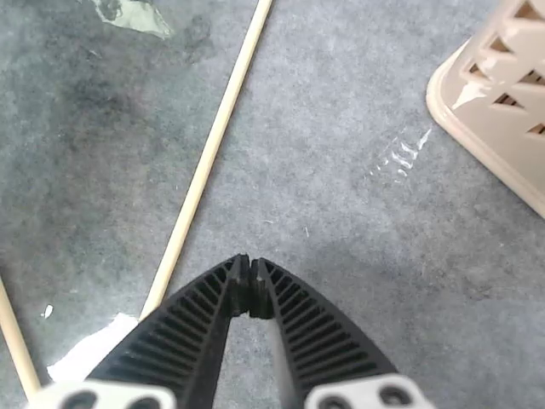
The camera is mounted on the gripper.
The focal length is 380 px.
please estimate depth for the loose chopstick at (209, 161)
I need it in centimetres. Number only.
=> 17.0
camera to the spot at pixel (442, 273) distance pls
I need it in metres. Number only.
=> 0.162
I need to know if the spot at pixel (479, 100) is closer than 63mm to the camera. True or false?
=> False
